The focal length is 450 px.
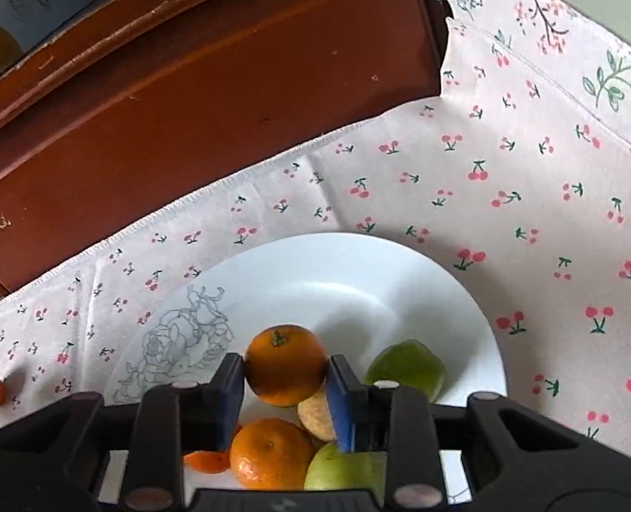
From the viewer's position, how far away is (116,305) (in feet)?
0.994

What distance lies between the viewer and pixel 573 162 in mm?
224

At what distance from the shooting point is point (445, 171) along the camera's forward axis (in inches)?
11.02

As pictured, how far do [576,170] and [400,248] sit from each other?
11.2 cm

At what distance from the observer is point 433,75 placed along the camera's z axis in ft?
1.069

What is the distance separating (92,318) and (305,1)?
268 mm

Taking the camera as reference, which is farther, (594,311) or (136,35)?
(136,35)

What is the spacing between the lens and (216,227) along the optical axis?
0.319 meters

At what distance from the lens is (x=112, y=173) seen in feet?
1.046

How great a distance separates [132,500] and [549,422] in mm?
73

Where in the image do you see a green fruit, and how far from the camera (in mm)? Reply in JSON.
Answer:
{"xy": [405, 369], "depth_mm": 170}

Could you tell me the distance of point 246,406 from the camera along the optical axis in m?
0.207

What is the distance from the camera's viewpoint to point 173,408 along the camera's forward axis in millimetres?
83

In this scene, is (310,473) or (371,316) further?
(371,316)

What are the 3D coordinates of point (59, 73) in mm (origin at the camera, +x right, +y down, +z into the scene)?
(-161, -118, 242)

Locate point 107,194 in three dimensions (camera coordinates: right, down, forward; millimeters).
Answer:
(-162, -49, 330)

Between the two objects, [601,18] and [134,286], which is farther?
[134,286]

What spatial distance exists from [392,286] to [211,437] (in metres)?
0.147
